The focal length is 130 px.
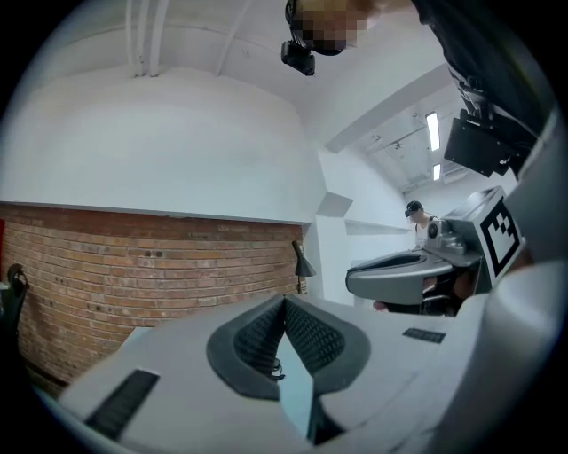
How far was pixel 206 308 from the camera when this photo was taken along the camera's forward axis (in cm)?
67.3

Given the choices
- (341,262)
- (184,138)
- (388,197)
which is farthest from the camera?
(388,197)

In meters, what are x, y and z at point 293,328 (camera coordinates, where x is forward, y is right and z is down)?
(0.089, 0.007, 0.079)

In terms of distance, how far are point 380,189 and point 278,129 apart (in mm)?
2486

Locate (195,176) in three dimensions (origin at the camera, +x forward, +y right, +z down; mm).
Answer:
(677, -518, -295)

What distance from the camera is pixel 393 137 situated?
187.8cm

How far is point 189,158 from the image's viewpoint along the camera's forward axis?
2.199 feet

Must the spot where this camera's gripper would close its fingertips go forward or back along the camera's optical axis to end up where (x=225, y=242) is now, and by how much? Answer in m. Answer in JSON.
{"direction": "forward", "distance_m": 0.721}

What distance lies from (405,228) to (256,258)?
4.472m

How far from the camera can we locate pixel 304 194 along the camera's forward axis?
1120 millimetres

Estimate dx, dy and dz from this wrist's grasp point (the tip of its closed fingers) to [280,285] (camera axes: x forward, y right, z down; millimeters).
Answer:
(864, -40, 404)

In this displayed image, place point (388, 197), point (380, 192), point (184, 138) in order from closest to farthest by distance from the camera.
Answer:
1. point (184, 138)
2. point (380, 192)
3. point (388, 197)

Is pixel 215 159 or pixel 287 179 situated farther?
pixel 287 179

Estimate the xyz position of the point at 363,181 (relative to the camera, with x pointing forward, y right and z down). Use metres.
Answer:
(1.964, 1.304, -0.742)

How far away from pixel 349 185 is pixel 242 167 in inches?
38.40

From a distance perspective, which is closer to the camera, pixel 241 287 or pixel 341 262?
pixel 241 287

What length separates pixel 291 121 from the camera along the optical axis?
1.298 metres

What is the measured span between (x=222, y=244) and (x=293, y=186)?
2.274ft

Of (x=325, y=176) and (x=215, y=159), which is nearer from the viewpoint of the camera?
(x=215, y=159)

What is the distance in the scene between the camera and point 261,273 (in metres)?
0.917

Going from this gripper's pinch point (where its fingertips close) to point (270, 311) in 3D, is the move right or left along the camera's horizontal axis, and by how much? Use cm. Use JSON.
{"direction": "left", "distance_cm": 1.8}

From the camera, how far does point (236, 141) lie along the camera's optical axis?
0.870 m

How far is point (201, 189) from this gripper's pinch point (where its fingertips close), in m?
0.794

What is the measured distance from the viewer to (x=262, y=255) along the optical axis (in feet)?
3.114

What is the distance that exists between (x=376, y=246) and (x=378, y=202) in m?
0.798

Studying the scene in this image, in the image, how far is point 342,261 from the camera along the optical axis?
1.140 meters

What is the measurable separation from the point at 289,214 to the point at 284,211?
0.156 ft
